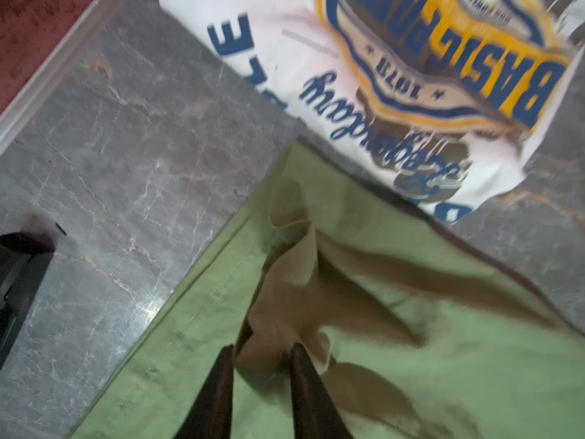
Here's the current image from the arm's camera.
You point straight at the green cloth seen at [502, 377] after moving 17.5 cm to the right and 8.8 cm down.
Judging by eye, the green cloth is 17.8 cm from the camera.
